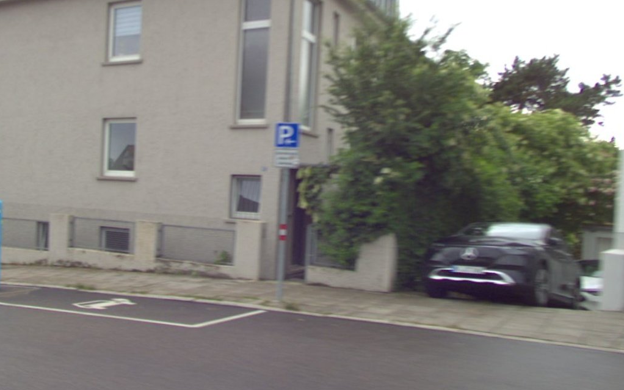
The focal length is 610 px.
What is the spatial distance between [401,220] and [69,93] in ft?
32.8

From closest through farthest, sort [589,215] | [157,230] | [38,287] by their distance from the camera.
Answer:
[38,287], [157,230], [589,215]

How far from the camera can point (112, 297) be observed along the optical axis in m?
10.8

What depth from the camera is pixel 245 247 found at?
12.9 m

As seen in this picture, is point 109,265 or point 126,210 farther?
point 126,210

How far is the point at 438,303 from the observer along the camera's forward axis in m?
10.5

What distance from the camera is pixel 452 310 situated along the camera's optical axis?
31.8 feet

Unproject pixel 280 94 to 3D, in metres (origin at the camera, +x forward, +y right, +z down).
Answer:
(13.77, -0.73, -2.19)

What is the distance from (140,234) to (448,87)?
748 centimetres

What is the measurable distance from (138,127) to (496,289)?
11.0 meters

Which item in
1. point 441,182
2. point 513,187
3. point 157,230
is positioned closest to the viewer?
point 441,182

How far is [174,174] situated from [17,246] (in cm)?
502

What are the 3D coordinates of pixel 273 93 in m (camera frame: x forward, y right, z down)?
(13.84, -0.90, -2.24)

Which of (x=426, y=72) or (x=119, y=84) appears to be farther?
(x=119, y=84)

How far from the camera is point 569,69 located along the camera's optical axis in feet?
123

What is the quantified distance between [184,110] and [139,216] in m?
2.91

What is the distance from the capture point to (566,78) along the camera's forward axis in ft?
135

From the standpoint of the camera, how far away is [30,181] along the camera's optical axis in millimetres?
16710

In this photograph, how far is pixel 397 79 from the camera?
12.0 meters

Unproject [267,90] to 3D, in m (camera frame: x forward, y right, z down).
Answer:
(13.87, -1.05, -2.32)

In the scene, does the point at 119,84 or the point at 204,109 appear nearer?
the point at 204,109

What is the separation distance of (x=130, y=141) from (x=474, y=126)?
31.1 feet

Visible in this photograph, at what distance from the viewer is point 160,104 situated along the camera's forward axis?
1501 cm
